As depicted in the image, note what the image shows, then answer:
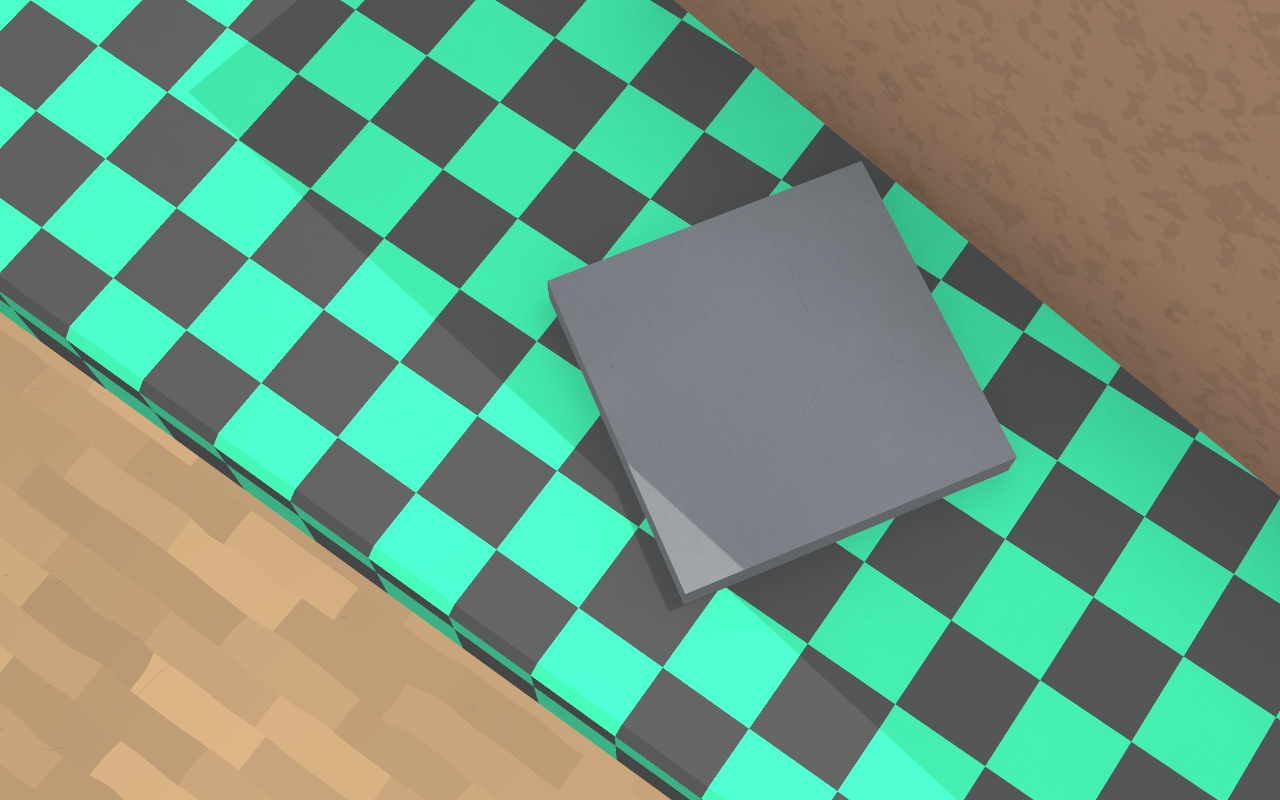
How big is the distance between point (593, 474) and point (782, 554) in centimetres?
3.7

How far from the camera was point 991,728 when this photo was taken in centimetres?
28.7

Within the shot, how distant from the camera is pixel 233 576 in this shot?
3.604 feet

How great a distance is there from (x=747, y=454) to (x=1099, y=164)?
0.248 ft

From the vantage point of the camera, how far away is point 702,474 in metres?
0.294

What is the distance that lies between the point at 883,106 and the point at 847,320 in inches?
1.52

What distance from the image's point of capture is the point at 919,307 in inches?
12.02

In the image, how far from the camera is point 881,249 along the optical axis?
30.9 cm

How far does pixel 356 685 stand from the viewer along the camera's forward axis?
1074 millimetres

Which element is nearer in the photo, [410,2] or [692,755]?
[692,755]

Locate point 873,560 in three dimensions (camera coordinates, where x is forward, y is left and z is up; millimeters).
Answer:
(297, -40, -28)

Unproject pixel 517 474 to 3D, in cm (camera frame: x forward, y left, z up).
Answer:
(30.2, 2.2, -1.3)

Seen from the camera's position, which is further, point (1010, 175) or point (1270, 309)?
point (1010, 175)

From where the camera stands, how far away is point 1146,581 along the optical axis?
0.296m

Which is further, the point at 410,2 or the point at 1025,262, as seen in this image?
the point at 410,2

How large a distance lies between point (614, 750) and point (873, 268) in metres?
0.097

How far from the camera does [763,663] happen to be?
0.291 m
